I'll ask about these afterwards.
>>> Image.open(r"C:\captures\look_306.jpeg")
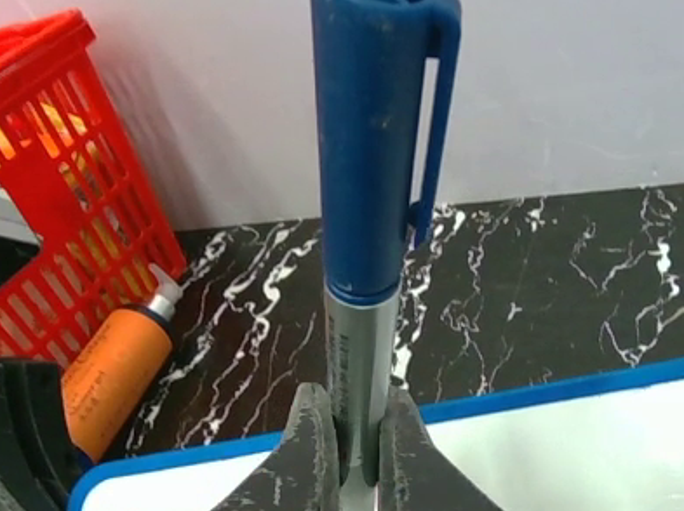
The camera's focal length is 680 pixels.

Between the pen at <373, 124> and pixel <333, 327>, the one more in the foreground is the pen at <373, 124>.
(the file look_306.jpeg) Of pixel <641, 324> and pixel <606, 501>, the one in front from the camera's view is pixel <606, 501>.
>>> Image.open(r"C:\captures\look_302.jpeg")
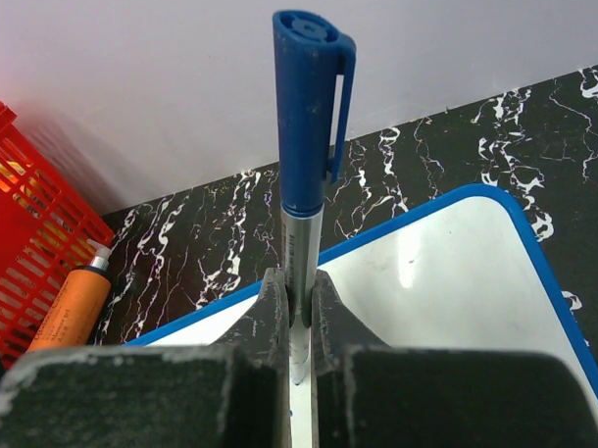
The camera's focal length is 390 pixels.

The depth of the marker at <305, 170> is 7.9 centimetres.
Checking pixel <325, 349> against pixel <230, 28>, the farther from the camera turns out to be pixel <230, 28>.
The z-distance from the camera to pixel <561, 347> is 17.2 centimetres.
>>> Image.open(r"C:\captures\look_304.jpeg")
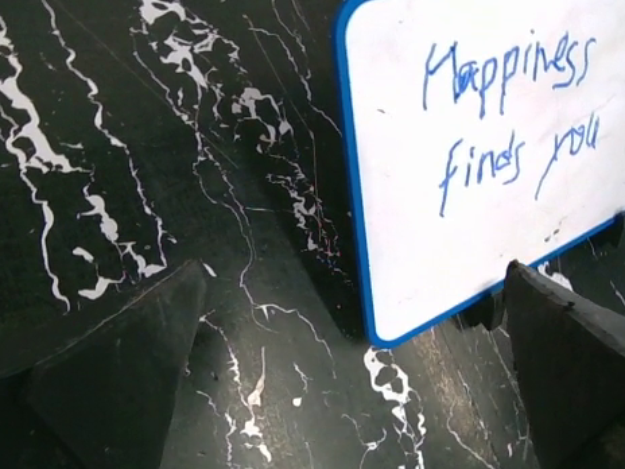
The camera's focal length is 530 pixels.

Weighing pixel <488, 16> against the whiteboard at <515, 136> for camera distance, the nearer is pixel <488, 16>.
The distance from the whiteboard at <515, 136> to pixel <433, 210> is 7.2 centimetres.
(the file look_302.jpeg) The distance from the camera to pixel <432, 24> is 40.6 centimetres.
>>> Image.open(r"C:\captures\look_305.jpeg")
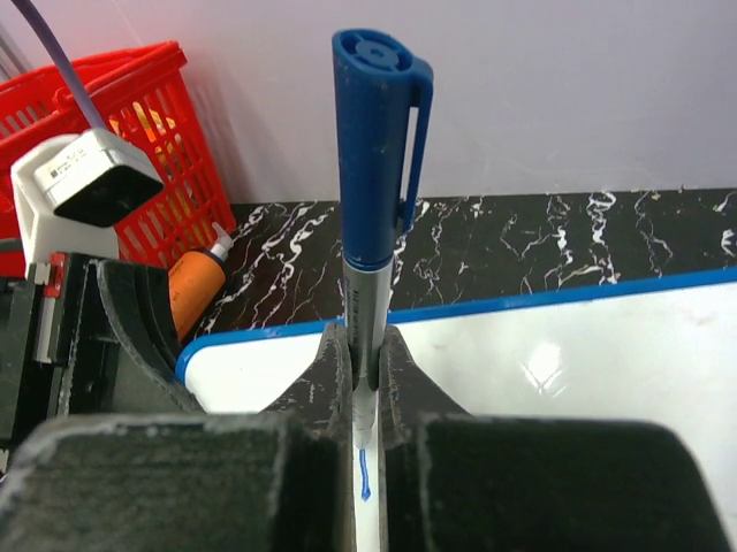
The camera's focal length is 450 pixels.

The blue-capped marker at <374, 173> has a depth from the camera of 7.4 centimetres.
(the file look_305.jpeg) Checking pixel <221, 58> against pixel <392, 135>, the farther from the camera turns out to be pixel <221, 58>.
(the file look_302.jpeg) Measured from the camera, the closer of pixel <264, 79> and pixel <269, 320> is pixel <269, 320>.
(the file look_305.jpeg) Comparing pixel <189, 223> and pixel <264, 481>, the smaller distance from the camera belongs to pixel <264, 481>.
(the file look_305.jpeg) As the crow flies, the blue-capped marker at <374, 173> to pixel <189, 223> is 52.6 centimetres.
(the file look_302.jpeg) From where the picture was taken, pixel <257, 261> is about 45.8 centimetres away.
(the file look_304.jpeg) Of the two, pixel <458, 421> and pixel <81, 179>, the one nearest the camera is pixel <81, 179>.
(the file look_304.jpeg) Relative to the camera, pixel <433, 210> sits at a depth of 29.9 centimetres.
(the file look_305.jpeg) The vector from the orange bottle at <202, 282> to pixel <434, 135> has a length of 30.8 centimetres.
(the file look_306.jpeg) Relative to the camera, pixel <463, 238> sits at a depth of 54.2 centimetres.
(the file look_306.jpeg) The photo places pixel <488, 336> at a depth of 44.8 centimetres.
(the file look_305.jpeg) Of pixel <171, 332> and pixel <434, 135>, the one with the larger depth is pixel <434, 135>.
